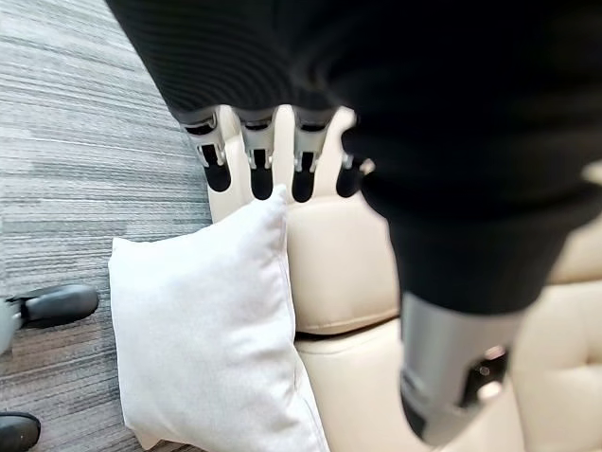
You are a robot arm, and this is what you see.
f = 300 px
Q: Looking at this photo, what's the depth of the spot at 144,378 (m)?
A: Approximately 0.47 m.
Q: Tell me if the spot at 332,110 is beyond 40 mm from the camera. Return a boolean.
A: True
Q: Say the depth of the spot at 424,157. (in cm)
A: Approximately 5 cm.
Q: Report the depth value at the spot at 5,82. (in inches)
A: Approximately 22 in.
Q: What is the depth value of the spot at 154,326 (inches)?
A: Approximately 18 in.
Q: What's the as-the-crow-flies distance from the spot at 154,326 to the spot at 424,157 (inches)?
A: Approximately 20 in.
